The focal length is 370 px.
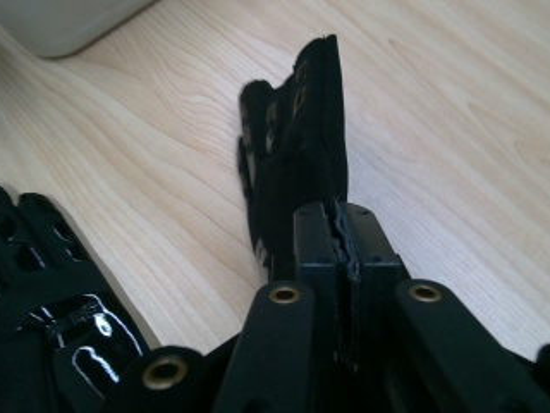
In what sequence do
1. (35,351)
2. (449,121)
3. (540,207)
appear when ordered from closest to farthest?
(35,351) < (540,207) < (449,121)

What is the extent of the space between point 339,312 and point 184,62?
24.4cm

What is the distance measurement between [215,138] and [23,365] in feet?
0.517

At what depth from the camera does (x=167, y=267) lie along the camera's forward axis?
0.215 m

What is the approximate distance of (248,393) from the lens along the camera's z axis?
4.9cm

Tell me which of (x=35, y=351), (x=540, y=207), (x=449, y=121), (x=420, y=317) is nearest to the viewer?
(x=420, y=317)

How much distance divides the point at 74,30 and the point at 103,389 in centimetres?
23.3

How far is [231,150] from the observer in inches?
9.56

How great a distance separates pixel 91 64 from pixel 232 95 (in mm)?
108

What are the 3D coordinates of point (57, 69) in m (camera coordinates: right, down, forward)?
(-0.156, -0.098, 0.277)

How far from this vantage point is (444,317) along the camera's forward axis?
0.061 metres

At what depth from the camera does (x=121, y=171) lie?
24.1cm

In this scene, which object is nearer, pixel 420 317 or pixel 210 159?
pixel 420 317

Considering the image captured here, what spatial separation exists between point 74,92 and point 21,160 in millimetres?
59

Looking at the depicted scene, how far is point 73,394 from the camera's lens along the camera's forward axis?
177 millimetres

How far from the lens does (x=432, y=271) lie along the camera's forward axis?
0.673ft

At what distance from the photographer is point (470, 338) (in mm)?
56

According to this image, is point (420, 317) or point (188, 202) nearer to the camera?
point (420, 317)

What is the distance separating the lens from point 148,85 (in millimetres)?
267

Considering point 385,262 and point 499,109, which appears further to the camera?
point 499,109

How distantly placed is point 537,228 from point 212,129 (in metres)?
0.211

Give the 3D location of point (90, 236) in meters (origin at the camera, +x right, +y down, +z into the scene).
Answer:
(-0.108, 0.018, 0.226)

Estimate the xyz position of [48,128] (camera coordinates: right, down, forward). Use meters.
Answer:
(-0.150, -0.052, 0.258)
